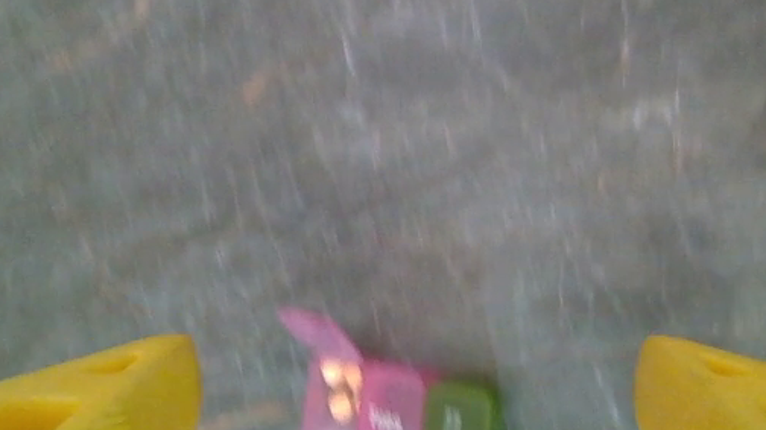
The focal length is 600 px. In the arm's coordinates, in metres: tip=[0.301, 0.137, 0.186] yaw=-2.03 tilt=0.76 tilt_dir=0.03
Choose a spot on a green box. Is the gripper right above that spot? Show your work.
Green box: pixel (462, 411)
Where the gripper would land: (586, 301)
Error right in the image ≈ -0.047 m
Error up in the image ≈ -0.041 m
Image right, in the arm's axes = (cos(yaw), sin(yaw)) = (cos(-2.03), sin(-2.03)) = (-0.443, -0.896)
Image up, in the arm's axes = (-sin(yaw), cos(yaw)) = (0.896, -0.443)
Move = error right * image right + error up * image up = -0.047 * (-0.443, -0.896) + (-0.041) * (0.896, -0.443) = (-0.016, 0.060) m
Target = tip + move = (0.301, 0.137) + (-0.016, 0.060) = (0.285, 0.197) m
Length of the move = sqrt((-0.016)^2 + 0.060^2) = 0.062 m
Lined up (within 0.02 m)? 0.062 >= 0.02, so no
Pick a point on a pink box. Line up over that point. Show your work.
Pink box: pixel (365, 403)
Where the gripper would land: (586, 301)
Error right in the image ≈ -0.090 m
Error up in the image ≈ -0.042 m
Image right, in the arm's axes = (cos(yaw), sin(yaw)) = (cos(-2.03), sin(-2.03)) = (-0.443, -0.896)
Image up, in the arm's axes = (-sin(yaw), cos(yaw)) = (0.896, -0.443)
Move = error right * image right + error up * image up = -0.090 * (-0.443, -0.896) + (-0.042) * (0.896, -0.443) = (0.002, 0.099) m
Target = tip + move = (0.301, 0.137) + (0.002, 0.099) = (0.303, 0.236) m
Length of the move = sqrt(0.002^2 + 0.099^2) = 0.099 m
Already lined up (within 0.02 m)? 0.099 >= 0.02, so no
